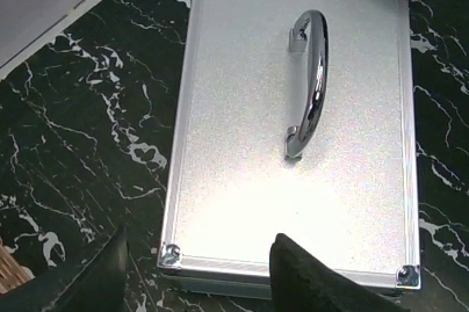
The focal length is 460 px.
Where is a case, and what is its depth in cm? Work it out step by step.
Location: (294, 132)
Edges: (177, 115), (413, 130)
Apparent size = sqrt((413 - 177)^2 + (130 - 115)^2) = 236 px
True size ≈ 15.4 cm
Distance from the camera = focal length * true size / apparent size = 460 * 15.4 / 236 = 30.0 cm
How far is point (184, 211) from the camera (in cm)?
28.1
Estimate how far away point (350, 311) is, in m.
0.08
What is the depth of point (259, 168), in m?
0.29
